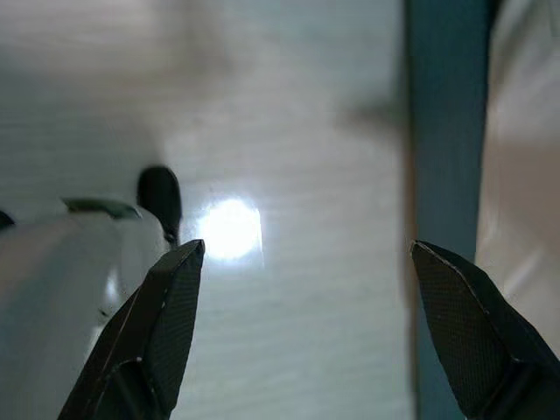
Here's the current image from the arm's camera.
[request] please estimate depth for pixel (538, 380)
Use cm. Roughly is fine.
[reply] 7 centimetres
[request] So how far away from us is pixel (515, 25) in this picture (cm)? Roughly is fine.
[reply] 33 centimetres
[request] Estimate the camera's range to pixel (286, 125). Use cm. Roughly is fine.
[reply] 60 centimetres
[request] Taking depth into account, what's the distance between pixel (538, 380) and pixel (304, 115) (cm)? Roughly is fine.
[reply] 57 centimetres
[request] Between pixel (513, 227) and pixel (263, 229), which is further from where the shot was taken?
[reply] pixel (263, 229)
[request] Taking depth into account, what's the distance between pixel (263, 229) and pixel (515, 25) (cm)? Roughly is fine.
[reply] 43 centimetres
